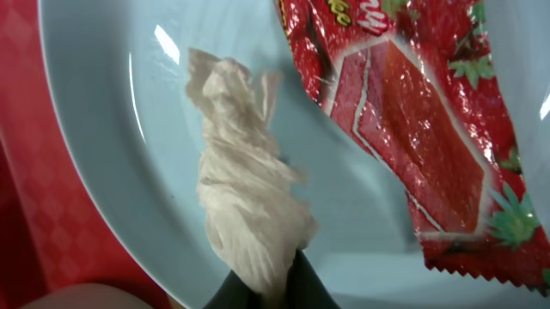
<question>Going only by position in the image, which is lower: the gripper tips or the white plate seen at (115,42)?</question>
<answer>the gripper tips</answer>
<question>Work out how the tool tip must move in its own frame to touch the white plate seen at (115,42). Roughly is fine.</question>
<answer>left by 5cm, up by 7cm, forward by 3cm</answer>
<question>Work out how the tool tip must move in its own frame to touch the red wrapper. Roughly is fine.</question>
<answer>right by 3cm, up by 6cm, forward by 0cm</answer>
